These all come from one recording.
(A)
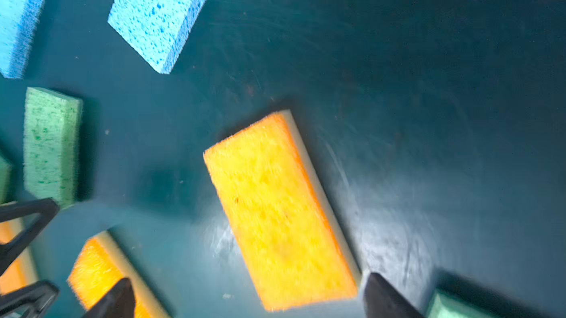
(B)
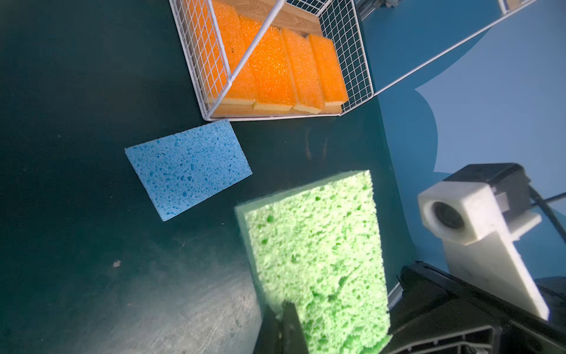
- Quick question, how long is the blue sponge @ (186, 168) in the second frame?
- 11.5 cm
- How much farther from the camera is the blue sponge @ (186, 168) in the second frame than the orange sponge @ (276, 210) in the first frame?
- 3.3 cm
